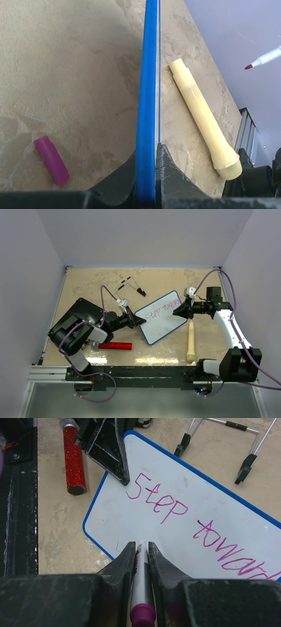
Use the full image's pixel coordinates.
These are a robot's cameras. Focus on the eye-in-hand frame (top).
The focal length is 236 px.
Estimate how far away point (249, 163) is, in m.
0.555
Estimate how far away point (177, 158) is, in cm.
34.8
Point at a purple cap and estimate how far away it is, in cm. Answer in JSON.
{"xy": [51, 160], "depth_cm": 18.8}
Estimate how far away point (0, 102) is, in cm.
17.8
